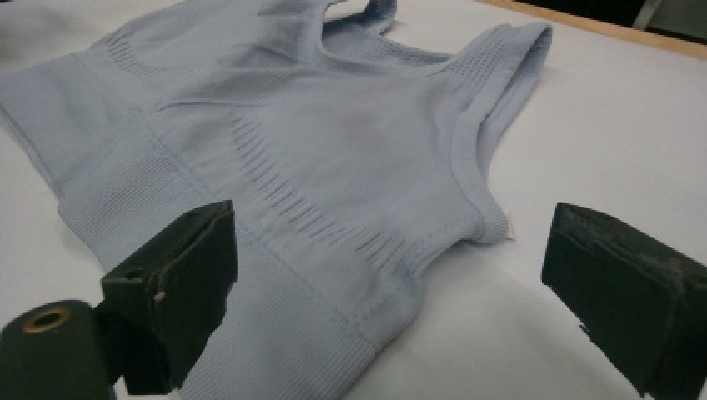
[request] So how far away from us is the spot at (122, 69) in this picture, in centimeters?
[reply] 24.8 cm, roughly.
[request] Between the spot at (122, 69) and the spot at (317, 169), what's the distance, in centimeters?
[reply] Looks like 16.9 cm.
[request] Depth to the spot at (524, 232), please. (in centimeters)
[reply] I'd say 17.1 cm.
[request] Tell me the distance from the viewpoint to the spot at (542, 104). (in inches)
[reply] It's about 10.0 in away.
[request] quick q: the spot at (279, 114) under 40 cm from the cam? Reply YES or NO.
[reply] YES
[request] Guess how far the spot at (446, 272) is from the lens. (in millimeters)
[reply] Around 155 mm.
